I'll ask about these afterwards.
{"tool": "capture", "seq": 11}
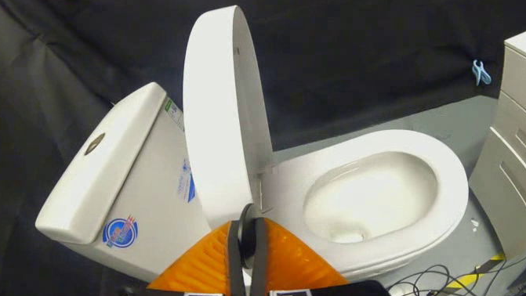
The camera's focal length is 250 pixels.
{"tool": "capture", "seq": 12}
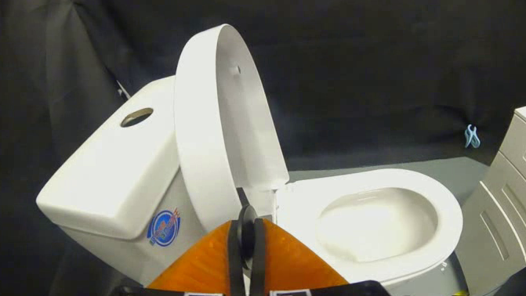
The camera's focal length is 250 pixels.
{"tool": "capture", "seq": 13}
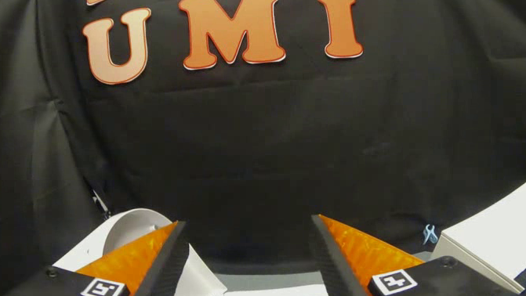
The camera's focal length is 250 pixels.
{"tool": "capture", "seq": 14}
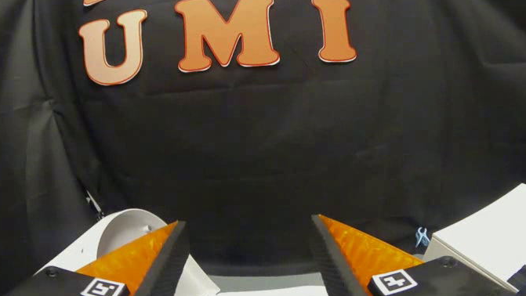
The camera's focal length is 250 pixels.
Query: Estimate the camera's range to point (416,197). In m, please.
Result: roughly 1.113 metres
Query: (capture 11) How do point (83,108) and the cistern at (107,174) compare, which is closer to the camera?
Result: the cistern at (107,174)
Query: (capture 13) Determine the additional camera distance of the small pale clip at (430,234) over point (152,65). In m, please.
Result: roughly 0.244 metres
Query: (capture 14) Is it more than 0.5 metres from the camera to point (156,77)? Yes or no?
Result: yes
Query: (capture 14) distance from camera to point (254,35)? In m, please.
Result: roughly 0.870 metres
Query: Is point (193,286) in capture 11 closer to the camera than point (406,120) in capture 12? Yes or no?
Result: yes
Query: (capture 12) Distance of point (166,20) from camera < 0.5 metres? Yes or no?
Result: no
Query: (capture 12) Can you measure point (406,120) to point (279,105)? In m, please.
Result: roughly 0.660 metres
